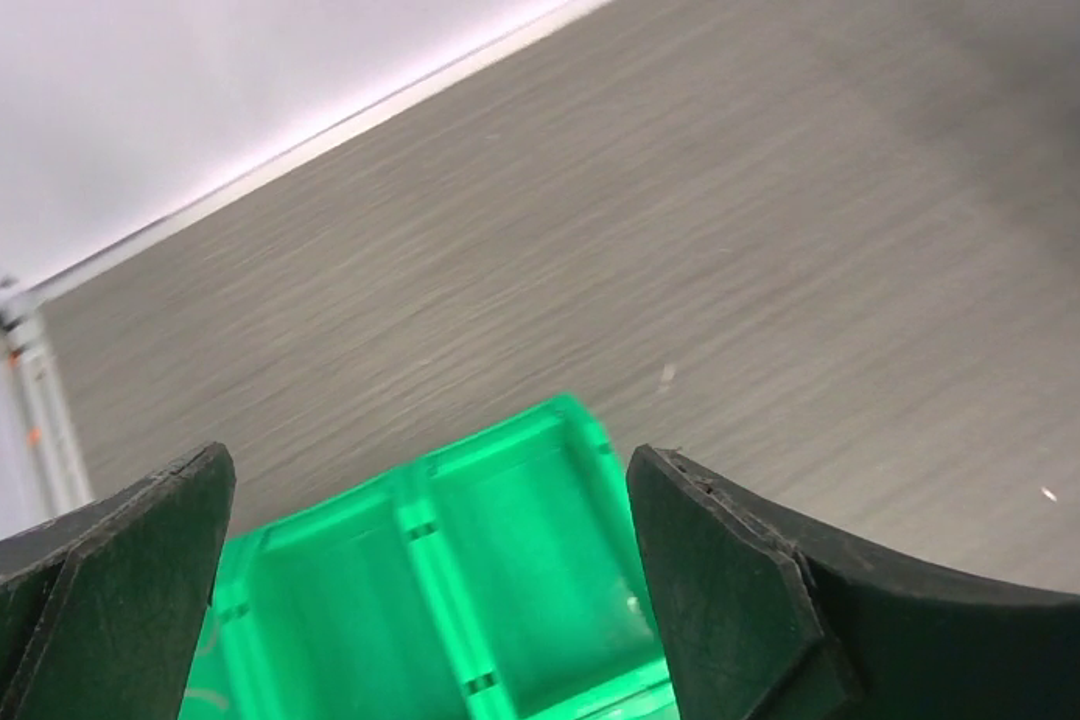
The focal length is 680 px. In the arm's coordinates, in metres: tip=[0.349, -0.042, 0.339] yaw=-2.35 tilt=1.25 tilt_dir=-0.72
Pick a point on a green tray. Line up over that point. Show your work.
Green tray: pixel (518, 641)
Spot straight below the gripper: (532, 579)
Error right in the picture ≈ -0.009 m
Error up in the picture ≈ -0.039 m
Picture right, in the arm's axes = (cos(yaw), sin(yaw)) = (cos(-2.35), sin(-2.35)) = (-0.703, -0.711)
Picture up, in the arm's axes = (-sin(yaw), cos(yaw)) = (0.711, -0.703)
Move = error right * picture right + error up * picture up = -0.009 * (-0.703, -0.711) + (-0.039) * (0.711, -0.703) = (-0.021, 0.034) m
Goal = tip + move = (0.349, -0.042) + (-0.021, 0.034) = (0.328, -0.008) m
Distance to move = sqrt((-0.021)^2 + 0.034^2) = 0.040 m
Lined up already (within 0.02 m)? 0.040 >= 0.02, so no
